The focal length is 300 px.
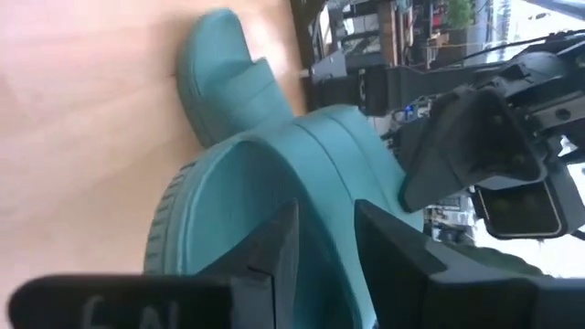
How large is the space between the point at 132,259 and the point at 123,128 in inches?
4.04

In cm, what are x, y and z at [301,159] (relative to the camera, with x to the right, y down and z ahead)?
(0.4, -0.2, 12.8)

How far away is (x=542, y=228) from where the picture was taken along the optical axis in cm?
19.1

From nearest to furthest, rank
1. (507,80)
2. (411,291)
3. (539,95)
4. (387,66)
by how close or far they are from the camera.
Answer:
1. (411,291)
2. (539,95)
3. (507,80)
4. (387,66)

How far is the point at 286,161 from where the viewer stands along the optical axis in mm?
125

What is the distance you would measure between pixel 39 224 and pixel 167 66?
0.498ft

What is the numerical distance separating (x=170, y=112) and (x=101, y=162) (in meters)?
0.074

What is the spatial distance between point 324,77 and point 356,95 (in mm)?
66

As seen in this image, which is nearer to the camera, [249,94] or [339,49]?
[249,94]

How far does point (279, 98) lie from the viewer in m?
0.318

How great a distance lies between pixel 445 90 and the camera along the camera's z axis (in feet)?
1.542

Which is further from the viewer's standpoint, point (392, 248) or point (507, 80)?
point (507, 80)

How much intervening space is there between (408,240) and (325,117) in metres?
0.098

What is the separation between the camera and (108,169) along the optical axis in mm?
216

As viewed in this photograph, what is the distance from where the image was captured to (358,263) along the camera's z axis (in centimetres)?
12.0

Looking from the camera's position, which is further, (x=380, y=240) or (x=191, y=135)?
(x=191, y=135)

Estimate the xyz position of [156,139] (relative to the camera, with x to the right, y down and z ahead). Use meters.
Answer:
(-0.114, -0.022, 0.252)

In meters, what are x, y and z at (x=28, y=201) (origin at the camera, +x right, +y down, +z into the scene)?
(-0.155, 0.022, 0.175)

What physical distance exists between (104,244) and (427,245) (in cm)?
22.6

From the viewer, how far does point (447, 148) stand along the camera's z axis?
164mm

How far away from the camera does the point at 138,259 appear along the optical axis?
240mm

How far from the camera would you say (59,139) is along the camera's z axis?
7.38 inches

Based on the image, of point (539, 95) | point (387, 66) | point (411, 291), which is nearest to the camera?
point (411, 291)
